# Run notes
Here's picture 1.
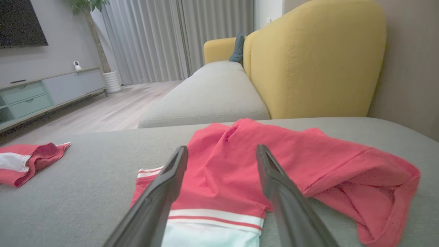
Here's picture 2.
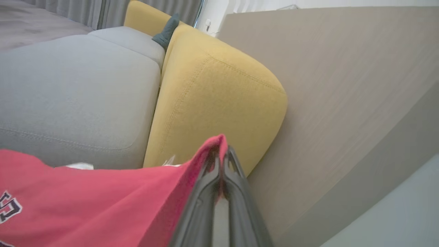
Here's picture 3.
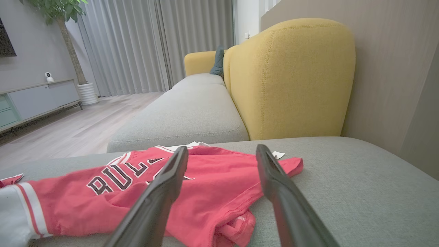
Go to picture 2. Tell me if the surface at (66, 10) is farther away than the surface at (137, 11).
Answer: yes
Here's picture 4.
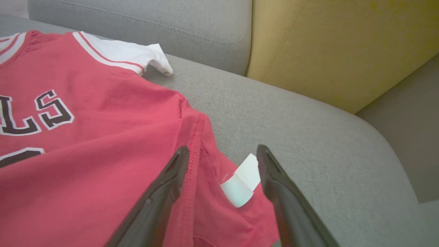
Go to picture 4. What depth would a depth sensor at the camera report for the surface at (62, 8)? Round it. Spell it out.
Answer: thirty-five centimetres
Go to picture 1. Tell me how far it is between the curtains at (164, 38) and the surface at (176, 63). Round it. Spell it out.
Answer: fifty-two centimetres
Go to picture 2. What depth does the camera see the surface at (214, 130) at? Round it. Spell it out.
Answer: forty centimetres
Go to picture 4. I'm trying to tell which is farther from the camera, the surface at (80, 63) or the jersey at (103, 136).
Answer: the surface at (80, 63)
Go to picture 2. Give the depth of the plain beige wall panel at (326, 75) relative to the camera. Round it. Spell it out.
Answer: forty-one centimetres
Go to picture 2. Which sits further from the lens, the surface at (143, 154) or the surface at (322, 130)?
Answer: the surface at (143, 154)
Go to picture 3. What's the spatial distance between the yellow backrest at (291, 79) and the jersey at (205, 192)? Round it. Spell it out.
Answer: forty-three centimetres
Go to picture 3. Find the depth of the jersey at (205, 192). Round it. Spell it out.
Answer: twenty-four centimetres
